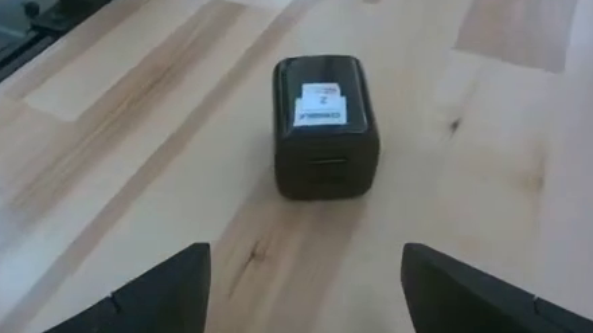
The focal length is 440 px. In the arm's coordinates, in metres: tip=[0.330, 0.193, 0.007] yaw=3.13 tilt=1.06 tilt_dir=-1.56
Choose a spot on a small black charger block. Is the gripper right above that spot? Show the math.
Small black charger block: at (326, 132)
Going straight down, the gripper lands at: (307, 302)
Offset right in the image ~ 0.007 m
Offset up in the image ~ 0.038 m
Image right, in the arm's axes = (cos(yaw), sin(yaw)) = (cos(3.13), sin(3.13)) = (-1.000, 0.012)
Image up, in the arm's axes = (-sin(yaw), cos(yaw)) = (-0.012, -1.000)
Move = offset right * image right + offset up * image up = 0.007 * (-1.000, 0.012) + 0.038 * (-0.012, -1.000) = (-0.007, -0.038) m
New position = tip + move = (0.330, 0.193) + (-0.007, -0.038) = (0.323, 0.155) m
Length of the move = sqrt((-0.007)**2 + (-0.038)**2) = 0.039 m
Lined up (within 0.02 m)? 0.039 >= 0.02, so no
